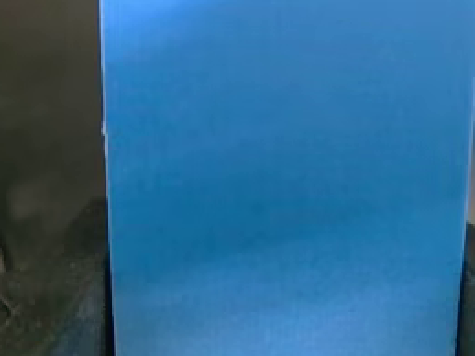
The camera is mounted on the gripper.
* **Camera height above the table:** 16 cm.
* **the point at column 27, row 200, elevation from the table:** 0 cm.
